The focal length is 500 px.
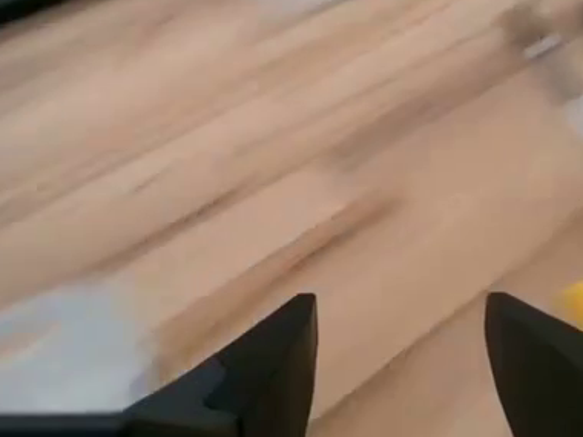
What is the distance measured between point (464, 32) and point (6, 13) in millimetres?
355

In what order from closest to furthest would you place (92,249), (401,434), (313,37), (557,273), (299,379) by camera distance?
(299,379) → (401,434) → (557,273) → (92,249) → (313,37)

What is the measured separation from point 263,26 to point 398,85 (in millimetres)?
120

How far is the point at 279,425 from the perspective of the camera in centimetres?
7.5

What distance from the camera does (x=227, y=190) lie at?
0.328 meters

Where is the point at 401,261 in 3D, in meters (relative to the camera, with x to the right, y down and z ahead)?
(0.066, 0.026, 0.291)

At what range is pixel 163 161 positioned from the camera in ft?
1.131

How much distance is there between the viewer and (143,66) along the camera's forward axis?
0.390 m

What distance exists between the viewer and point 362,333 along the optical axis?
27.3 centimetres

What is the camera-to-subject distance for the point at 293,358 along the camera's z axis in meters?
0.082

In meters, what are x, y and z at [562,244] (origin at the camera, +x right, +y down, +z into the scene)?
(0.166, 0.016, 0.284)

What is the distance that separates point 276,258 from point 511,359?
0.727 feet

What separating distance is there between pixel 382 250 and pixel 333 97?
0.126 m

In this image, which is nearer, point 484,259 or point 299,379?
point 299,379

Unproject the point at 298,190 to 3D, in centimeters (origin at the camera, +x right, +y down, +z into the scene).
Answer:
(0.6, -1.8, 32.3)

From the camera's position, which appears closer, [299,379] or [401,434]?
[299,379]

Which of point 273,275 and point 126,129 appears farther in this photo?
point 126,129

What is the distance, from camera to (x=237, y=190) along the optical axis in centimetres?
32.7

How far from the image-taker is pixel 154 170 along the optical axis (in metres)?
0.342

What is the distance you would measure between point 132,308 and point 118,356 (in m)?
0.027

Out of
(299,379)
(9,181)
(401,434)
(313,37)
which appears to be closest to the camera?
(299,379)

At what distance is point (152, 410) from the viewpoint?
0.063 m

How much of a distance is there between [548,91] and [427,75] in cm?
9.0
